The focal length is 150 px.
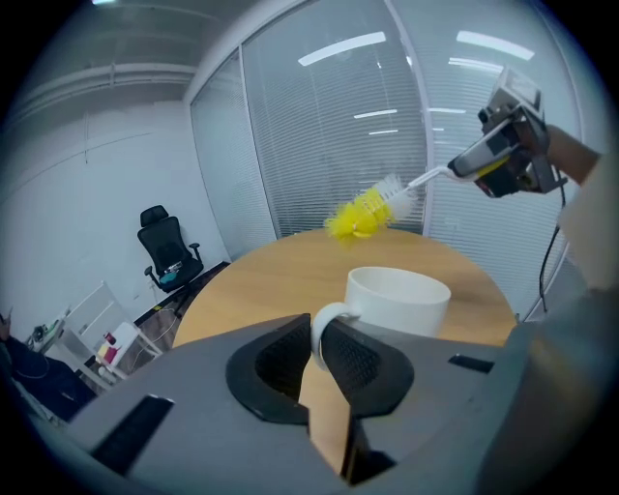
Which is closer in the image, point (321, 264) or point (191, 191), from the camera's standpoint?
point (321, 264)

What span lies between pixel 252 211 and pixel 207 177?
883mm

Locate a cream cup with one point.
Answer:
(397, 302)

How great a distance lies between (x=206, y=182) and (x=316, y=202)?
150.3 centimetres

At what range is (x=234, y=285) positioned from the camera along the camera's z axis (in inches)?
18.39

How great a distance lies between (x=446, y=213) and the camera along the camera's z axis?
583 mm

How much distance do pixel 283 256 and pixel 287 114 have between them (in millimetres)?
893

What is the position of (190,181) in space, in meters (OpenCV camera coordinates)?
(-1.524, -0.800, 1.414)

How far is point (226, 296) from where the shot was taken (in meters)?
0.419

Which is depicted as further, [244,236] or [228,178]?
[244,236]

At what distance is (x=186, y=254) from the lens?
148.1 centimetres

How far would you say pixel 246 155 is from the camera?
39.78 inches

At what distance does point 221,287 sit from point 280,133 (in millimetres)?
975

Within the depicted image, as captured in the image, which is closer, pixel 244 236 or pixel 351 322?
pixel 351 322

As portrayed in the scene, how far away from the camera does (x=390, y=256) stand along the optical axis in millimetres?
494

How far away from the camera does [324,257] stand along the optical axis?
56.2cm

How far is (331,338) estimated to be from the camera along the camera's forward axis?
8.7 centimetres

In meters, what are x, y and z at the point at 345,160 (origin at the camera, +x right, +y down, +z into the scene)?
(0.183, -0.476, 0.734)
